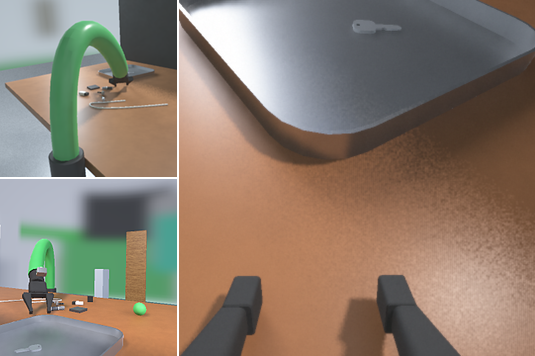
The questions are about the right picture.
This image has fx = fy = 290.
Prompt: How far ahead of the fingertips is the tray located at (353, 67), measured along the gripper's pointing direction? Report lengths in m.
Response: About 0.151 metres along the axis.

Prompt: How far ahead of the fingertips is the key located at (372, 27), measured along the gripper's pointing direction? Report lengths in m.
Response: About 0.204 metres along the axis.

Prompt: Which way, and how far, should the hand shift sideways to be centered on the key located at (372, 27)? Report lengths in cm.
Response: Around 5.0 centimetres right.

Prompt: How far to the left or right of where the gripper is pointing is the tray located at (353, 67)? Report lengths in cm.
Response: Maybe 2.8 centimetres right.

